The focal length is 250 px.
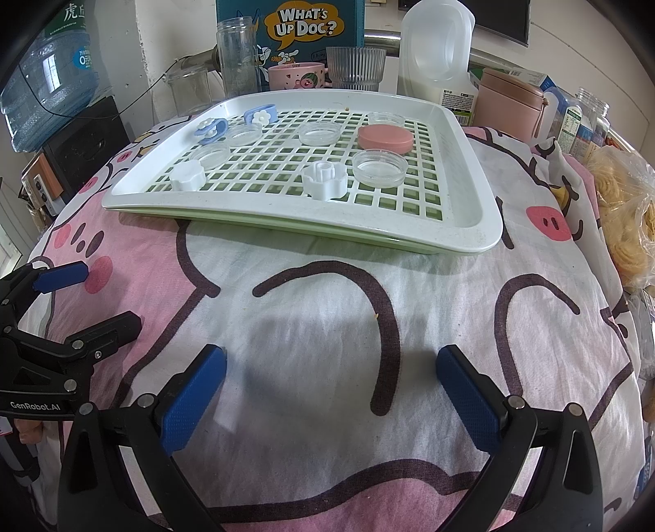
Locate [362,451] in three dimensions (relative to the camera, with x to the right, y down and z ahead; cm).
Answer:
(1.3, 7.0, 8.1)

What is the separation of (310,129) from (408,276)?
7.54 inches

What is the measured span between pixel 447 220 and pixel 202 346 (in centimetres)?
16.0

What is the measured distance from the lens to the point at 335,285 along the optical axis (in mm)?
129

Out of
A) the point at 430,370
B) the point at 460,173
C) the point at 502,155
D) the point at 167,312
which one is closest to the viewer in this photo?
the point at 430,370

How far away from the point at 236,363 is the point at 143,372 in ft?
0.186

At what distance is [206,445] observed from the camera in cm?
8.1

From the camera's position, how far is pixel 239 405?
93mm

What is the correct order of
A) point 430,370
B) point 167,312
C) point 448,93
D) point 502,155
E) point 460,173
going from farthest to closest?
1. point 448,93
2. point 502,155
3. point 460,173
4. point 167,312
5. point 430,370

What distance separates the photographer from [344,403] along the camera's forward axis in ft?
0.312

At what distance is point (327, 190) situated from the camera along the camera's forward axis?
150 mm

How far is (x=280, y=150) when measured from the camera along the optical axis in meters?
0.207

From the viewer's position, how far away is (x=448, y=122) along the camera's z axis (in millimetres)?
200

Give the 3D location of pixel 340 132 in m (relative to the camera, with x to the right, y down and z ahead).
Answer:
(0.011, -0.144, 0.226)

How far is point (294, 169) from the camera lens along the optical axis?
18.4 cm

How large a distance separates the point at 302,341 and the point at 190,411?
5.9 cm

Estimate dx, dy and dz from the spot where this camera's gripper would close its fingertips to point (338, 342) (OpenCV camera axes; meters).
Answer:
(0.003, -0.006, -0.017)

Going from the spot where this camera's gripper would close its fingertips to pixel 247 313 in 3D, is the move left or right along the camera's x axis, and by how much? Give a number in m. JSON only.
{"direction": "left", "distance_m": 0.042}

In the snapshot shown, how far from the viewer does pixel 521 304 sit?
121 mm

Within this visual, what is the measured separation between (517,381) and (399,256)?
0.319 feet

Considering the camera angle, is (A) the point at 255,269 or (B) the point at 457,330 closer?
(B) the point at 457,330

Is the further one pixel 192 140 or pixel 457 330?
pixel 192 140

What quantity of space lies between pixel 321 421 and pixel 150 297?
4.92 inches

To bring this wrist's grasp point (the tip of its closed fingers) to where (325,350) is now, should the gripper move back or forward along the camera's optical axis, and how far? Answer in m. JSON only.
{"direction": "back", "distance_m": 0.019}

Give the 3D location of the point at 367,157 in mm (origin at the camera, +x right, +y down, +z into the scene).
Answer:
(30, -92, 181)

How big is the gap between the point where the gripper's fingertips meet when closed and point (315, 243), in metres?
0.059

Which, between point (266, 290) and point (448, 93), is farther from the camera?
point (448, 93)
